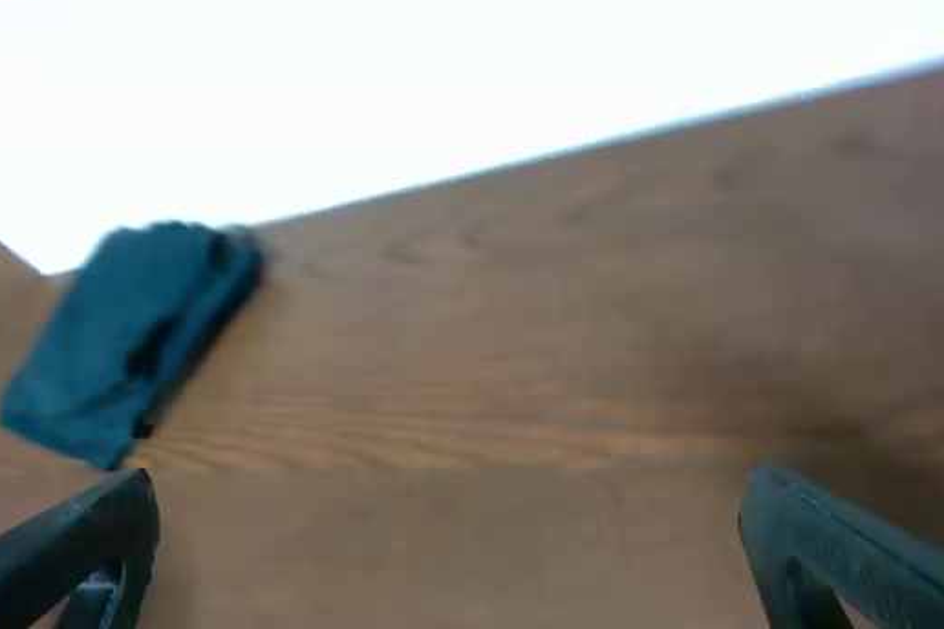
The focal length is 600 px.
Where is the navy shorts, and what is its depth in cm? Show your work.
Pixel: (130, 344)
Edges: (42, 446), (205, 227)
Size in pixels = sqrt((205 - 42)**2 + (446 - 227)**2) = 273 px
Actual size ~ 30.5 cm
Depth = focal length * actual size / size in pixels = 600 * 30.5 / 273 = 67.0 cm
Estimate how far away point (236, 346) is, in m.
0.645
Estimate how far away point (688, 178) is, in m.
0.521
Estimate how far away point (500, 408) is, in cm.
45.7
